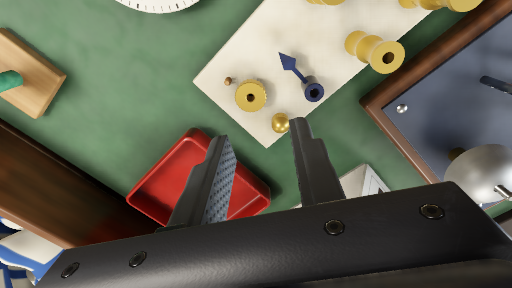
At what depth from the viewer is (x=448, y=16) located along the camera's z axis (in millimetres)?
197

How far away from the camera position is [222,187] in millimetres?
124

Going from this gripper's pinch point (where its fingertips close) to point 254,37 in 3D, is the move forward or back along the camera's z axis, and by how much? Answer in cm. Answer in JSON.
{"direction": "forward", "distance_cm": 4.3}

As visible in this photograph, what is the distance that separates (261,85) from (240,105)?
0.077 ft

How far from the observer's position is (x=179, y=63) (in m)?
0.220

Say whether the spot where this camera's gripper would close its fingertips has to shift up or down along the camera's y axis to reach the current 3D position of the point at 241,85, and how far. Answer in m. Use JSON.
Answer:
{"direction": "up", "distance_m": 0.045}

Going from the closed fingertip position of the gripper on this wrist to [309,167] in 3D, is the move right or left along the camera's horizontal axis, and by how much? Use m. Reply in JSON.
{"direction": "right", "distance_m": 0.018}

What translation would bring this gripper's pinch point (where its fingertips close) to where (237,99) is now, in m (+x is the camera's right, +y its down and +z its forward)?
(-0.018, -0.034, 0.053)

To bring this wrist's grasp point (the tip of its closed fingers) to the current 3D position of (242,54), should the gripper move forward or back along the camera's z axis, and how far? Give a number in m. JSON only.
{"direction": "forward", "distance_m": 0.049}

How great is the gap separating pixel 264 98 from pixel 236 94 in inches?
0.90

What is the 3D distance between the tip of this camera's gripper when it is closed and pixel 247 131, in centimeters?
8.5

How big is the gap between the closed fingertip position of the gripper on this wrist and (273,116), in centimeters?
7.7

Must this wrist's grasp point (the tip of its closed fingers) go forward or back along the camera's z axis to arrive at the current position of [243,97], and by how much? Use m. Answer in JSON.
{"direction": "forward", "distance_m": 0.052}

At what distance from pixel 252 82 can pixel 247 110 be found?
2.4 centimetres

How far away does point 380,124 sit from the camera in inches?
8.72

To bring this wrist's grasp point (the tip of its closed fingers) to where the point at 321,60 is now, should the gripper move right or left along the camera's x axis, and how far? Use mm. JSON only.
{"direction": "right", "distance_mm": 49}

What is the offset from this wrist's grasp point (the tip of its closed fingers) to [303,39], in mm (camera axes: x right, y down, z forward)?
(33, -79, 43)

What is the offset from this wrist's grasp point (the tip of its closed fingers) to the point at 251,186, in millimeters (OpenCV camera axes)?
(-8, 43, 95)

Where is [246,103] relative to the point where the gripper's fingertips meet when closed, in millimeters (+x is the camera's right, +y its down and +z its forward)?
(-11, -31, 55)

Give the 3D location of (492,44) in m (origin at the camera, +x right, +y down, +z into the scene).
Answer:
(0.169, -0.071, 0.184)
